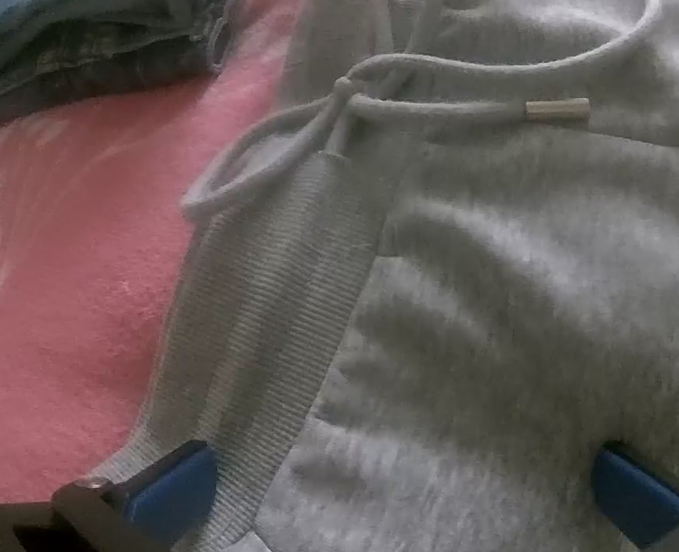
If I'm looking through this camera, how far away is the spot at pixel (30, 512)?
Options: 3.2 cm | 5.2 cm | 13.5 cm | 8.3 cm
8.3 cm
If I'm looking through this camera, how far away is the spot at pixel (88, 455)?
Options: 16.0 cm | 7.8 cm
16.0 cm
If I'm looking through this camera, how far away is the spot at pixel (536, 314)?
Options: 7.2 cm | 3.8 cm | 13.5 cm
13.5 cm
